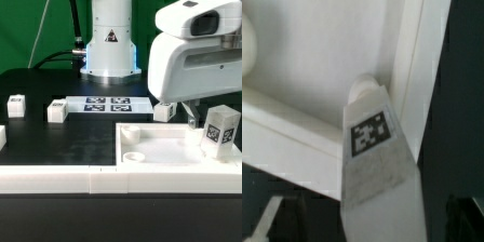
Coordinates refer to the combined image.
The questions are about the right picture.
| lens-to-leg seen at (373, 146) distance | 80 millimeters |
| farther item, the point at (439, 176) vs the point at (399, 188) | the point at (439, 176) |
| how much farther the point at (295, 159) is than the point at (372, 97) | 21 millimeters |
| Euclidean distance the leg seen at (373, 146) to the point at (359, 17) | 89 millimeters |
